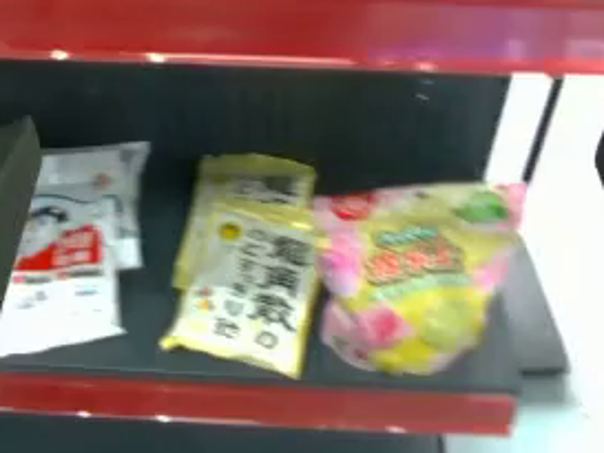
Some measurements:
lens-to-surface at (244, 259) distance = 29.7 in.
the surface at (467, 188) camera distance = 23.1 in.
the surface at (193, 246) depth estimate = 30.4 in.
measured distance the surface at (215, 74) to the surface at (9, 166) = 27.6 in.
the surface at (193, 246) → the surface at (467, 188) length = 12.3 in.
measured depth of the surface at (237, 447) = 41.6 in.
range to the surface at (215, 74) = 31.1 in.
